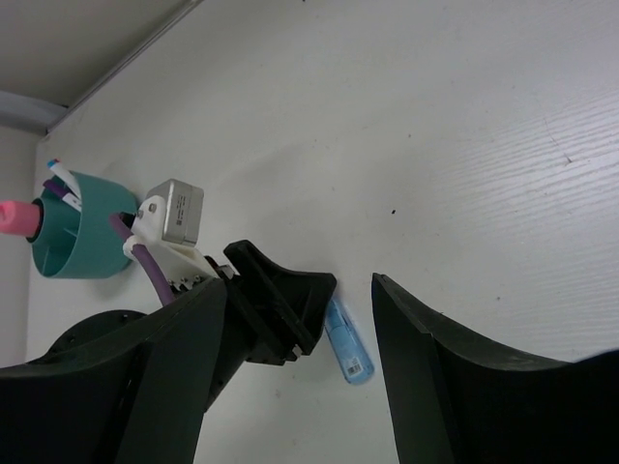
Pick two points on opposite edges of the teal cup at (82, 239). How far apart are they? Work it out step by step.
Real span ≈ 13.7 cm
Edge pixels: (80, 279), (87, 175)
Apparent span = √((87 − 80)² + (279 − 175)²) = 104 px
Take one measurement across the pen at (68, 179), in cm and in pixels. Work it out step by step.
Real span ≈ 5.0 cm
Edge pixels: (51, 161), (79, 191)
Apparent span = √((79 − 51)² + (191 − 161)²) = 41 px
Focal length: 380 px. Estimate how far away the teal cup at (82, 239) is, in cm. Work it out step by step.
Depth = focal length × real span / apparent span = 380 × 13.7 / 104 = 50.1 cm
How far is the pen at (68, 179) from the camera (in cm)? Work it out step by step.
Depth = focal length × real span / apparent span = 380 × 5.0 / 41 = 46.3 cm
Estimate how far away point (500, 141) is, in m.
0.294
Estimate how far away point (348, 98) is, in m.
0.379
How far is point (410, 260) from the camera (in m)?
0.322
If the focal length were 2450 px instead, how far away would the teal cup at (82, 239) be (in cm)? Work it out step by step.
Depth = focal length × real span / apparent span = 2450 × 13.7 / 104 = 322.7 cm
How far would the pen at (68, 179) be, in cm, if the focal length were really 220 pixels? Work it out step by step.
Depth = focal length × real span / apparent span = 220 × 5.0 / 41 = 26.8 cm
